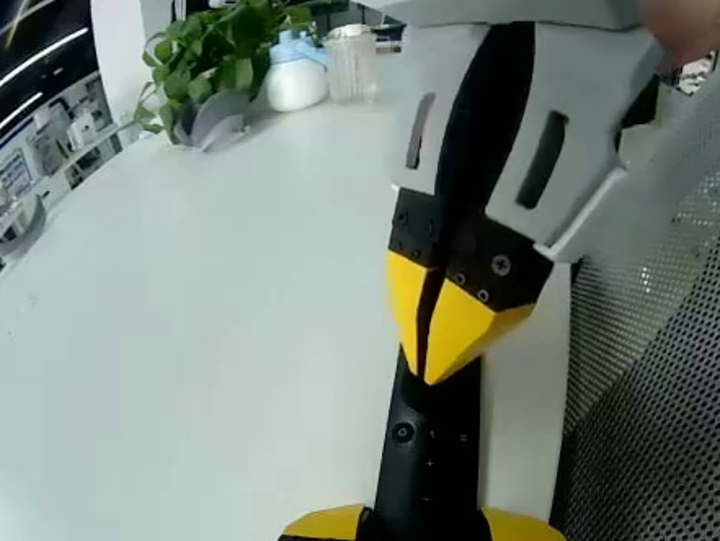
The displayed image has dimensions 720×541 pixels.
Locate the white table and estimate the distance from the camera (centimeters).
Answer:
[162,375], 18.7 centimeters

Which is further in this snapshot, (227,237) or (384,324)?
(227,237)

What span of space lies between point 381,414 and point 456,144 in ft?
0.402

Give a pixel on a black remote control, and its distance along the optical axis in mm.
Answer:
[425,481], 113 mm

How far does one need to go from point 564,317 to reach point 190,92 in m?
0.695

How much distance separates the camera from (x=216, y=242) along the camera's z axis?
10.81 inches

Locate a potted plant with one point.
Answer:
(221, 58)

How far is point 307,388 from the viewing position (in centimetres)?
16.9

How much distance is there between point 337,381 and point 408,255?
84 mm

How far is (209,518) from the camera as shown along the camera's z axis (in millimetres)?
123

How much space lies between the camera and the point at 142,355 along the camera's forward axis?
0.201 m

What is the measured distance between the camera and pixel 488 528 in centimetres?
7.5

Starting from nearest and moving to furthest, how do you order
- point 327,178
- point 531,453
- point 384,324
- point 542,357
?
point 531,453, point 542,357, point 384,324, point 327,178

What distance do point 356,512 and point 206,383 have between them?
0.126 m

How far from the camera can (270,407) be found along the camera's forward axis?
163mm

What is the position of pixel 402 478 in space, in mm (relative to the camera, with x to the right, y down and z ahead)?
(14, 81, 118)

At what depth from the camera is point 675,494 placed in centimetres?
7.6

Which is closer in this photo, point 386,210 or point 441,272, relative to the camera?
point 441,272

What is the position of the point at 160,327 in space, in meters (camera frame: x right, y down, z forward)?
(-0.145, 0.034, 0.217)

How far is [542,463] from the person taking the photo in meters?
0.113
